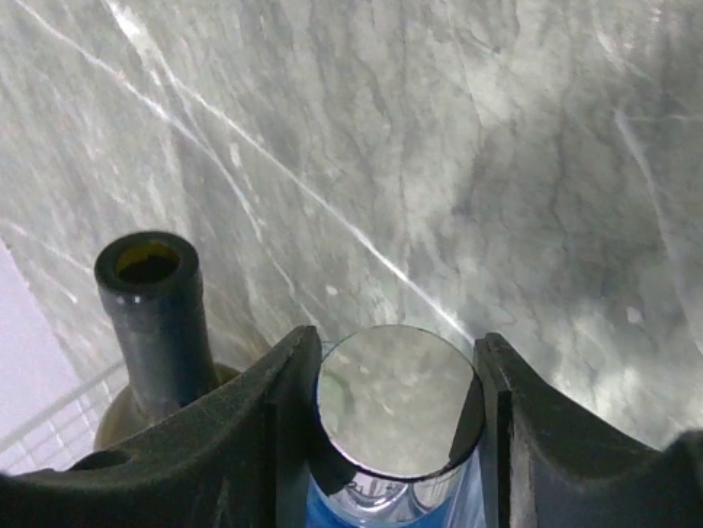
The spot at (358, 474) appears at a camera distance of 11.8 cm.
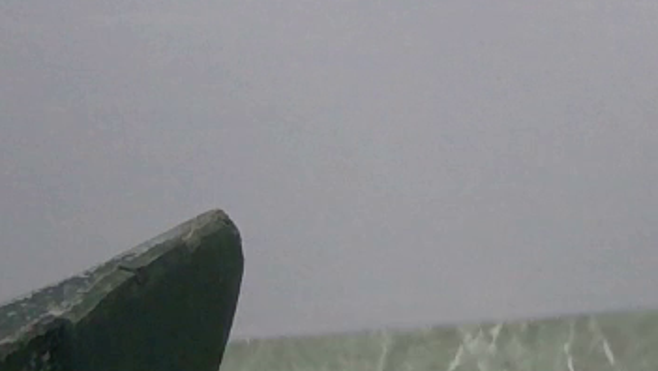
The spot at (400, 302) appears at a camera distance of 75.0 cm.
